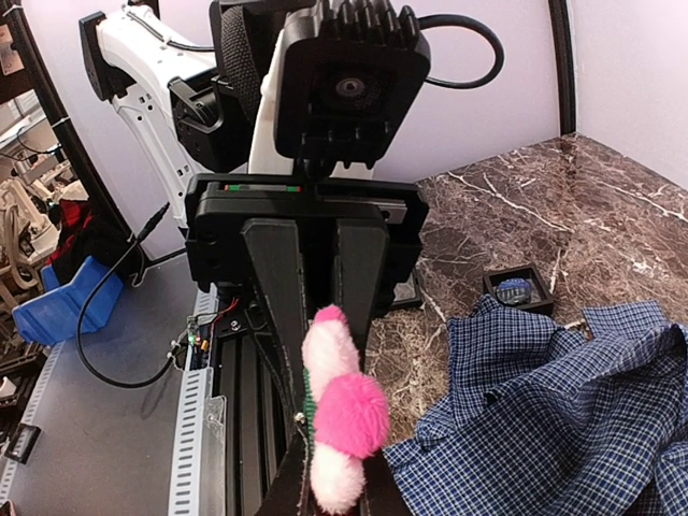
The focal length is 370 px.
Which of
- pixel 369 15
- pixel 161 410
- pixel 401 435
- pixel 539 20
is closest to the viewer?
pixel 369 15

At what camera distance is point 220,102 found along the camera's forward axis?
211 millimetres

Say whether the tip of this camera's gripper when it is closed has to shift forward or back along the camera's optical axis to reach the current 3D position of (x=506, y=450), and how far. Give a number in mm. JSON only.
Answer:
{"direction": "back", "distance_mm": 20}

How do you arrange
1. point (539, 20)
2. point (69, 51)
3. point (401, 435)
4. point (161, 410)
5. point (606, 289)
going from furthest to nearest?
point (539, 20) → point (69, 51) → point (161, 410) → point (606, 289) → point (401, 435)

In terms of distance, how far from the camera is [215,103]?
22.6 cm

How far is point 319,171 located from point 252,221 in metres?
0.036

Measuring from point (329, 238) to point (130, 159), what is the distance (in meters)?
0.643

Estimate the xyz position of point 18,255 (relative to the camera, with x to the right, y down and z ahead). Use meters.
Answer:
(-2.082, -0.023, 1.807)

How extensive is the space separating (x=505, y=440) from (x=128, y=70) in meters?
0.455

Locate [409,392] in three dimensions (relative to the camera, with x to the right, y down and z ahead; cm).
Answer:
(7.4, 13.3, 34.5)

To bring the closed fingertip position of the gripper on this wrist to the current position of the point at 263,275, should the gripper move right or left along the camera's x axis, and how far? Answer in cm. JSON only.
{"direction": "left", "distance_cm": 2.3}

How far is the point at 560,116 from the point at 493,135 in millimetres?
199

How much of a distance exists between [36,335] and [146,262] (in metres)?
0.300

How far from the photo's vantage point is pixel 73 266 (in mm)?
611

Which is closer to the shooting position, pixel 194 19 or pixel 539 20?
pixel 194 19

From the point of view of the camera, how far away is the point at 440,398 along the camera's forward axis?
32.8cm

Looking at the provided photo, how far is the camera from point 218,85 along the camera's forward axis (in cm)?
20.3

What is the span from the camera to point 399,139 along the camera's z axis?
681mm

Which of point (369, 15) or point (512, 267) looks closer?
point (369, 15)

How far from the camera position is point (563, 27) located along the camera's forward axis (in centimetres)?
57.0

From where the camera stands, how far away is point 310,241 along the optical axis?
13.9 cm

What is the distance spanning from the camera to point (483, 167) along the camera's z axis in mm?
662

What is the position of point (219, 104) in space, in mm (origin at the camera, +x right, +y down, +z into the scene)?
(-73, -98, 212)

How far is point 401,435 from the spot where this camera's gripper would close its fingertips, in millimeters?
251

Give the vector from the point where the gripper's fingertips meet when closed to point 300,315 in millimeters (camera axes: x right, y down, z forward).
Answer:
(-11, -34, 20)

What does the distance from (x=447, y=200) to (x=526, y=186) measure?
5.68 inches

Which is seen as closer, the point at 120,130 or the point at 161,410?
the point at 161,410
